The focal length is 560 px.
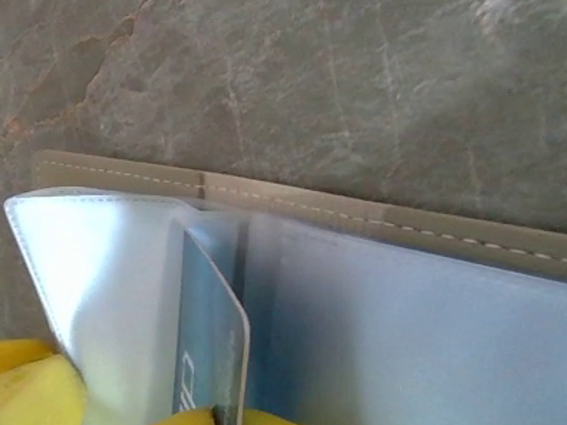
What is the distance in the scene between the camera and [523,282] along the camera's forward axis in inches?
3.02

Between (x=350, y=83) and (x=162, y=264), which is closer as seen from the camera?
(x=350, y=83)

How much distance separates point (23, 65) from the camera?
0.167m

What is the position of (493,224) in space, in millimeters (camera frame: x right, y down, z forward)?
(30, 2, 83)

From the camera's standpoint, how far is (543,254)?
0.258ft

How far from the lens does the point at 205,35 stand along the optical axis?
0.117 meters

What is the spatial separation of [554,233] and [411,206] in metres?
0.021

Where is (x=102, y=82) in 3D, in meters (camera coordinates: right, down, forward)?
(-0.047, -0.033, 0.141)

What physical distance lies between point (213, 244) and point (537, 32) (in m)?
0.065

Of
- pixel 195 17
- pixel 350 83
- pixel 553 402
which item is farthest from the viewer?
pixel 195 17

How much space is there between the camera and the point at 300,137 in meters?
0.103

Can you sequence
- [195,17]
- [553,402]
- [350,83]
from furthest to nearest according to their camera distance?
1. [195,17]
2. [350,83]
3. [553,402]

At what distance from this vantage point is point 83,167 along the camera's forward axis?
5.85 inches

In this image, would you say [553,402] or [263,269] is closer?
[553,402]

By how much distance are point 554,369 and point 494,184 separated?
0.026 m

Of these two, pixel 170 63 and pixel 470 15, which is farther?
pixel 170 63

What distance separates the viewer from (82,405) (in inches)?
5.62

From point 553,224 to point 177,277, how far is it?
0.237ft

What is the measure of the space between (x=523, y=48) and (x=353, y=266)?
4.0 centimetres

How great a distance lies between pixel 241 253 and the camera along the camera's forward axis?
0.110 meters

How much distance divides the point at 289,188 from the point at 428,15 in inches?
1.47

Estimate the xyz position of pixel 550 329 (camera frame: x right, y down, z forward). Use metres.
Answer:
(0.033, 0.015, 0.073)

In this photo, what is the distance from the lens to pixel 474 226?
84 mm
